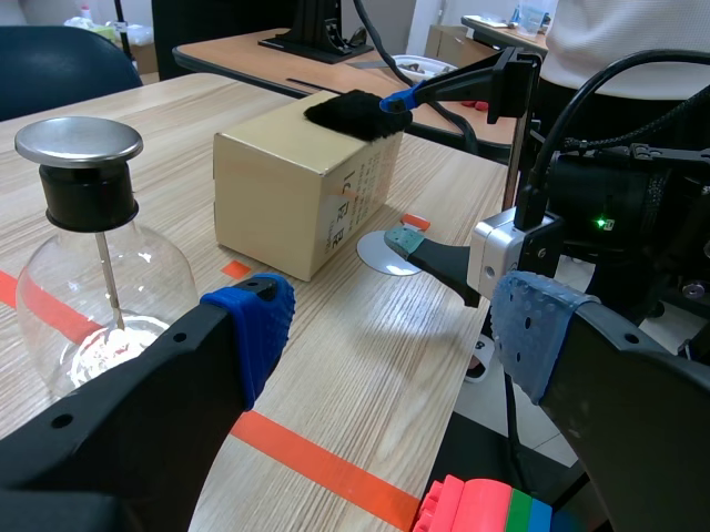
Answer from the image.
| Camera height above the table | 9.7 inches. |
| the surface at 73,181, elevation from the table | 5.5 inches. |
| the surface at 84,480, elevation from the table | 7.0 inches. |
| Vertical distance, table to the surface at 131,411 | 7.0 inches. |
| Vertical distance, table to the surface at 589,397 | 6.9 inches. |
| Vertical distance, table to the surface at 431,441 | 0.0 inches. |
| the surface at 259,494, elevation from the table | 0.0 inches. |
